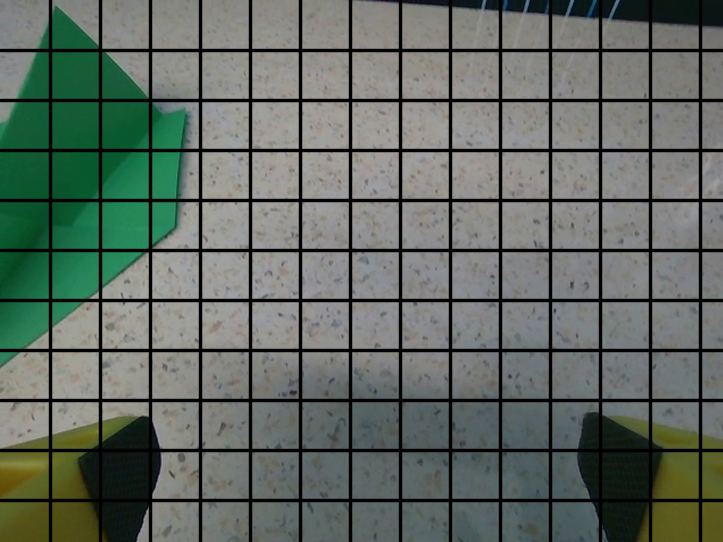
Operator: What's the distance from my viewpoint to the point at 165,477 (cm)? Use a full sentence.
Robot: The distance between the lens and the point at 165,477 is 14.8 centimetres.
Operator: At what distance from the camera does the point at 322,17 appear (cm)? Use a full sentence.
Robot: The camera sees the point at 322,17 at a depth of 35.1 centimetres.
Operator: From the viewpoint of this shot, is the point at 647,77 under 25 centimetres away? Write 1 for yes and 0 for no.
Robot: 0
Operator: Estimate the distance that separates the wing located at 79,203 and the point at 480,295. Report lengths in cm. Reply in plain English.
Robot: Straight-line distance, the wing located at 79,203 to the point at 480,295: 19.8 centimetres.
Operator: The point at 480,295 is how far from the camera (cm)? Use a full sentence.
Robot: The distance between the lens and the point at 480,295 is 19.5 centimetres.
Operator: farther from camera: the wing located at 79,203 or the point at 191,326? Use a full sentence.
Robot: Given the wing located at 79,203 and the point at 191,326, the farther one from the lens is the wing located at 79,203.
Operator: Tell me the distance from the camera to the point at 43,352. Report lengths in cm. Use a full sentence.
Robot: The camera sees the point at 43,352 at a depth of 17.4 centimetres.
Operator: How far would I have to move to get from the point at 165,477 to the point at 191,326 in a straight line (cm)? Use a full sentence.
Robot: The distance of the point at 165,477 from the point at 191,326 is about 5.8 centimetres.
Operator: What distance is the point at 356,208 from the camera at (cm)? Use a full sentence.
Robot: The camera sees the point at 356,208 at a depth of 22.5 centimetres.
